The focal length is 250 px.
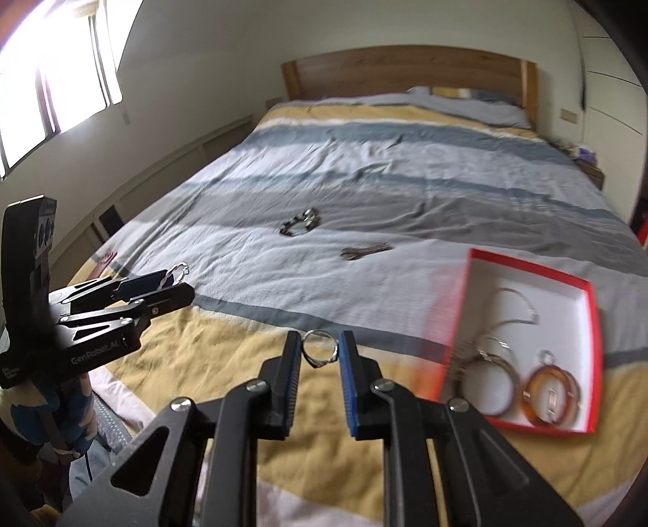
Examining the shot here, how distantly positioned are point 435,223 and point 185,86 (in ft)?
6.098

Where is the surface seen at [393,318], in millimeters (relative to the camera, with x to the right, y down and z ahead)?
(87, 53, 283)

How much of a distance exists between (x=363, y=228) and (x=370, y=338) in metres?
0.213

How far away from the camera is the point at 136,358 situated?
29.7cm

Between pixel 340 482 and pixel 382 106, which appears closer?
pixel 340 482

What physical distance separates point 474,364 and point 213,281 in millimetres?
396

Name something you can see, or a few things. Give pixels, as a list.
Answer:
- amber bangle (549,395)
- small shiny metal ring (320,352)

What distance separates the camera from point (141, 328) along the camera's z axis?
0.126 meters

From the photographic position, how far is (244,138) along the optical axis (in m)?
1.893

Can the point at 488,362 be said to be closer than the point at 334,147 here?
Yes

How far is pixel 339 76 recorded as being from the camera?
1.364 m

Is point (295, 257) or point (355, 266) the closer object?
point (355, 266)

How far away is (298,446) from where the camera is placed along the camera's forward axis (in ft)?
0.628

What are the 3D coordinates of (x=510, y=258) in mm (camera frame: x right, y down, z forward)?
(248, -18, 256)

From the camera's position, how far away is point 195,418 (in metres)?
0.060

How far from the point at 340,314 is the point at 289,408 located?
0.235 m

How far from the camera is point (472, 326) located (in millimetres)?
249

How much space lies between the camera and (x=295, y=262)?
0.387 meters
